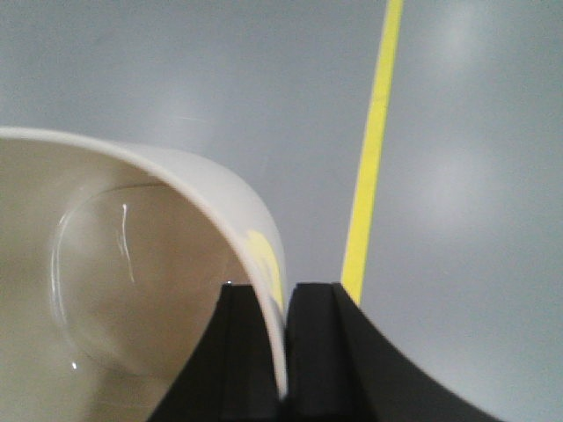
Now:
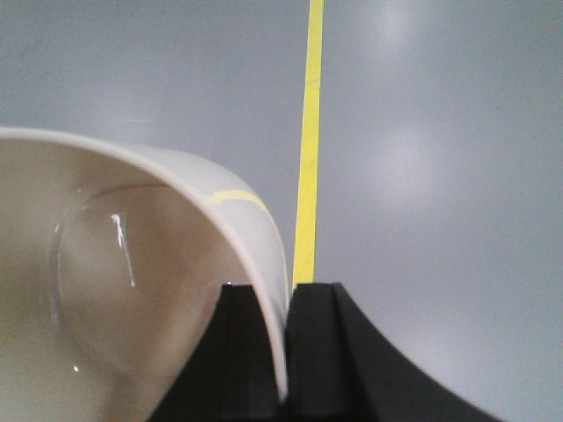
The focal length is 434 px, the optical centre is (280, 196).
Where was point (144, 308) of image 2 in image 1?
hidden
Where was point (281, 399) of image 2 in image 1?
on the gripper
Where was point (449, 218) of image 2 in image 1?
[507, 250]
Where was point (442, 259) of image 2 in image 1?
[494, 292]
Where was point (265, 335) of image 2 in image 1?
on the gripper
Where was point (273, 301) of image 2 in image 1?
on the gripper
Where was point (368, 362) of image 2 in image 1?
on the gripper
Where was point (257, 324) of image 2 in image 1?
on the gripper
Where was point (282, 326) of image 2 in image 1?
on the gripper
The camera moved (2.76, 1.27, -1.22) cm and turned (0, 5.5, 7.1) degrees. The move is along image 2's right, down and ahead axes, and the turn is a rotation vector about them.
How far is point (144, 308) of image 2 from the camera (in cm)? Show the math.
In image 1: hidden, so can't triangulate
Estimated depth ≈ 18.4 cm
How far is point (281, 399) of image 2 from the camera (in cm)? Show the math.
In image 1: it moves with the camera, so can't triangulate
Estimated depth ≈ 8.0 cm
